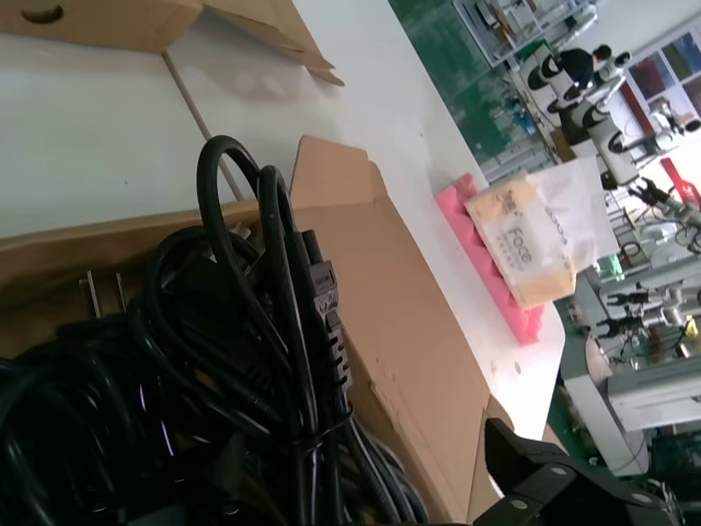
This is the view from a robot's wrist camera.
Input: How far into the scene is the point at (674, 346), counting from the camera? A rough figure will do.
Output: around 108 inches
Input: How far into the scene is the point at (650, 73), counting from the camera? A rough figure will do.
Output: around 196 inches
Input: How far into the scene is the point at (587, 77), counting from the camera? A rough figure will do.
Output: around 176 inches
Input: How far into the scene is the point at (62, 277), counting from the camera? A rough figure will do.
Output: around 7 inches
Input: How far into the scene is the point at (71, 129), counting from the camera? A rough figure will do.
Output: around 9 inches
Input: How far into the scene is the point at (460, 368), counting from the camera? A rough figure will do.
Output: around 15 inches
